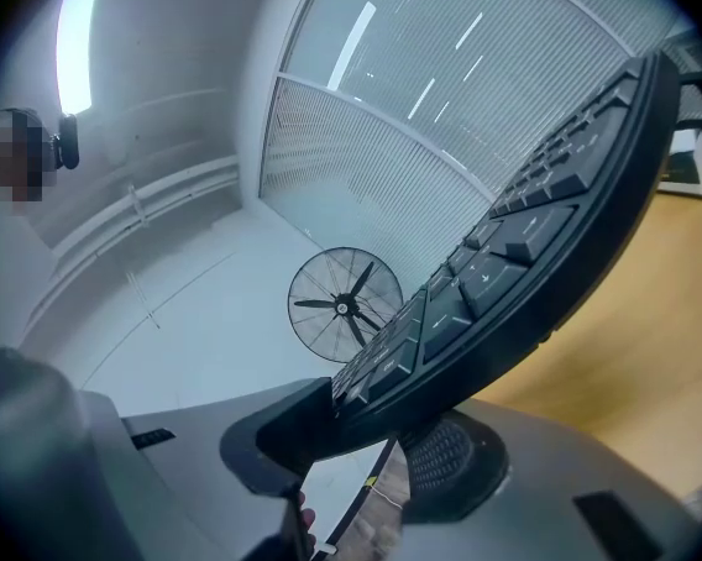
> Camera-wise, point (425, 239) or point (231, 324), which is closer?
Point (425, 239)
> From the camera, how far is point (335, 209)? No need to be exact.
About 1.3m
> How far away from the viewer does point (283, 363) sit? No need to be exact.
About 1.2m
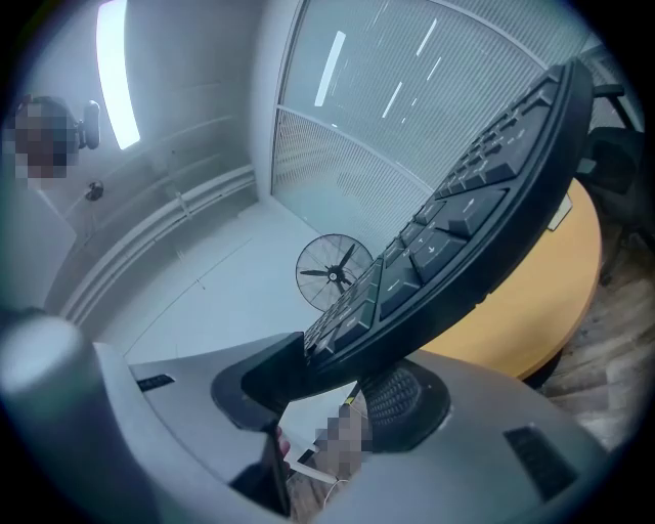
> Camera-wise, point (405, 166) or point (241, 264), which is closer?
Point (405, 166)
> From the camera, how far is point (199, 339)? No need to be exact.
About 1.2m
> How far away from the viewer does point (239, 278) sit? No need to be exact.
About 1.6m
